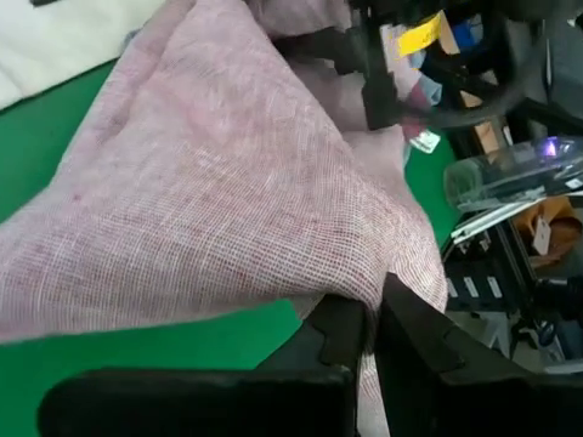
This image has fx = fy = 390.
[request] How far is the point at (143, 334) away from the point at (51, 85)?
A) 49 mm
B) 94 mm
C) 178 mm
[reply] C)
[request] How far is the point at (447, 40) away from the point at (395, 296)?
A) 716 mm
B) 1421 mm
[reply] A)
[request] How far is the point at (187, 351) away from the point at (395, 355)?
A) 550 mm
B) 254 mm
[reply] B)
